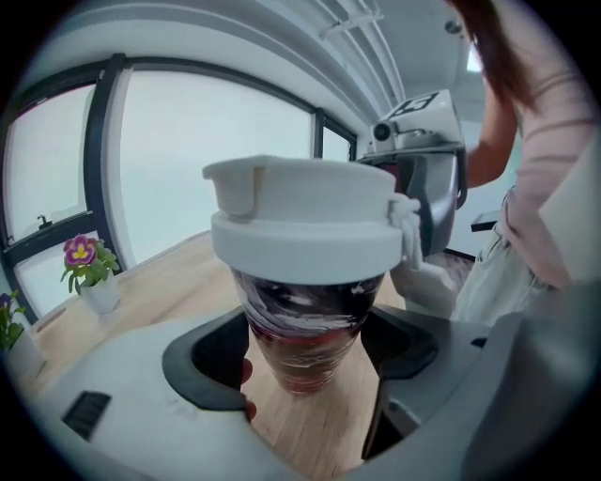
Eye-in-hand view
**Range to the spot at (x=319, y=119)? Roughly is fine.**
120 centimetres

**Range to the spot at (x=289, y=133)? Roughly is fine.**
109 centimetres

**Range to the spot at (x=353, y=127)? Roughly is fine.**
152 centimetres

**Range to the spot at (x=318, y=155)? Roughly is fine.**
133 centimetres

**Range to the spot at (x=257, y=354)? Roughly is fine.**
15 centimetres

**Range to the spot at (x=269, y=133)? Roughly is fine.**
96 centimetres

